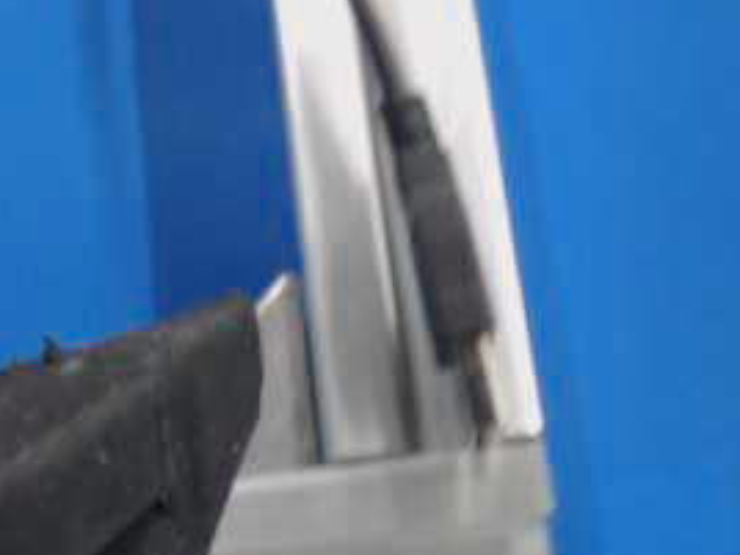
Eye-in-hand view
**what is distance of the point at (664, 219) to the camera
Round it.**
28 centimeters, roughly.

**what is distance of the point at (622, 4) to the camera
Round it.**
30 centimeters, roughly.

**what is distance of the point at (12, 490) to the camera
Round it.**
10 centimeters, roughly.

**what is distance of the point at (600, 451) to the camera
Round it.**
26 centimeters, roughly.

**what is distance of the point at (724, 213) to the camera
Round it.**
28 centimeters, roughly.

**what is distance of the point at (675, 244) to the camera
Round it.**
28 centimeters, roughly.

